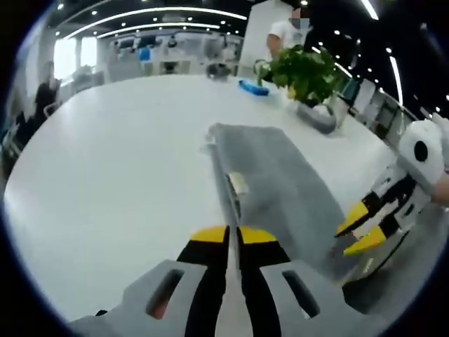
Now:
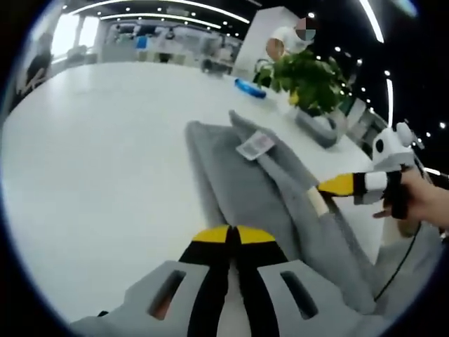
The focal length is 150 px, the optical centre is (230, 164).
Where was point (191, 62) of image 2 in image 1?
[197, 67]
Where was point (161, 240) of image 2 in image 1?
[187, 207]
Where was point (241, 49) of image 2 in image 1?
[243, 46]
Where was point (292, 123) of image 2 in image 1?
[293, 115]
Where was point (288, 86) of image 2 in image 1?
[285, 82]
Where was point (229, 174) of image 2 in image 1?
[231, 162]
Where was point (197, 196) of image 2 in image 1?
[210, 179]
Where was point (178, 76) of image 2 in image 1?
[187, 86]
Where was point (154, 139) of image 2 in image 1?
[177, 144]
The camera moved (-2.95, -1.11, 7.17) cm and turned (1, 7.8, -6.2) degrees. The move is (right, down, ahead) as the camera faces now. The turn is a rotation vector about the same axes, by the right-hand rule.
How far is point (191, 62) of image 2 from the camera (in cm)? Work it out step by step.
In image 1: (197, 67)
Lens distortion: too large to triangulate
Depth ≈ 212.6 cm
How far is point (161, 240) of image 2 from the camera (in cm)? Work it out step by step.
In image 1: (187, 207)
Lens distortion: too large to triangulate
Depth ≈ 10.2 cm
